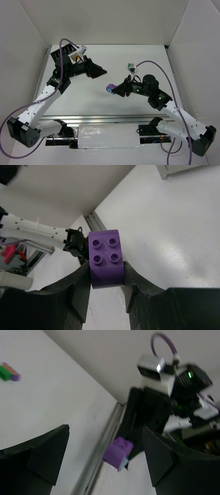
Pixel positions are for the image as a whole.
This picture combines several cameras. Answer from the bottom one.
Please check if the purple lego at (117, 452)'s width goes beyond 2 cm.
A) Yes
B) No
A
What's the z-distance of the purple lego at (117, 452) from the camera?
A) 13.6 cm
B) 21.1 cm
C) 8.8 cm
B
